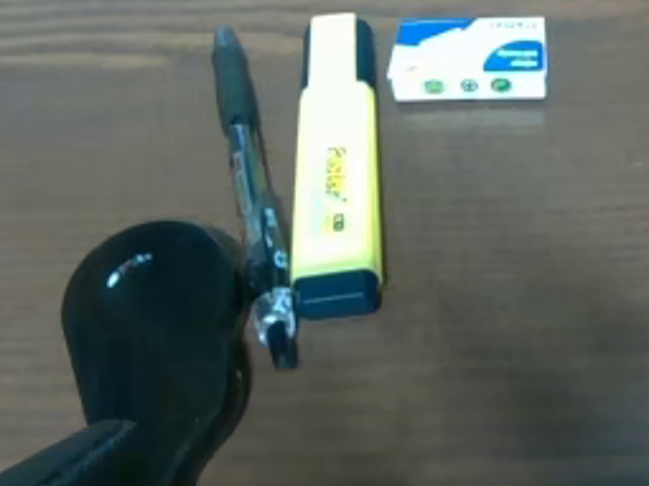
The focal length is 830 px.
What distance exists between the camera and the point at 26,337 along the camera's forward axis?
26.7 cm

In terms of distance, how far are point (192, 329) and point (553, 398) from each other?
9.8 centimetres

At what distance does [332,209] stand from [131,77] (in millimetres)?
114

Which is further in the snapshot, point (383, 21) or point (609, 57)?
point (383, 21)

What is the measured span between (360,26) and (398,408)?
136 millimetres

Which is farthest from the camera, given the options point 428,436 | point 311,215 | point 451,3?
point 451,3

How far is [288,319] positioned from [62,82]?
147mm

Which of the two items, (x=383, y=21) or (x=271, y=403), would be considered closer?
(x=271, y=403)

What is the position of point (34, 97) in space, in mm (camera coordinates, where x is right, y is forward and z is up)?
(-101, 326, 53)

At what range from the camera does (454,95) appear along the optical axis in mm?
276

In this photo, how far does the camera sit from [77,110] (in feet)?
1.042

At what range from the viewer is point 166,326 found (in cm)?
23.8

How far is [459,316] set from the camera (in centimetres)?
23.6

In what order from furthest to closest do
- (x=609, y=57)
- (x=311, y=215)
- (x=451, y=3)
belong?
(x=451, y=3), (x=609, y=57), (x=311, y=215)

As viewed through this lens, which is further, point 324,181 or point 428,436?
point 324,181

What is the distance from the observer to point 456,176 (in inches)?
10.38

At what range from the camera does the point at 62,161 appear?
1.001 ft

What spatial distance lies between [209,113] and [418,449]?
0.475 feet

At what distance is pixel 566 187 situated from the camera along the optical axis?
25.2cm

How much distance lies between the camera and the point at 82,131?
1.021 ft

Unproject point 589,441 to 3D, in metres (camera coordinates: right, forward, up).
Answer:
(0.068, 0.207, -0.052)

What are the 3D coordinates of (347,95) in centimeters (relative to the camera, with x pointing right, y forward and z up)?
(0.8, 27.3, 4.8)

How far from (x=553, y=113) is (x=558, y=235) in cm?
5.0
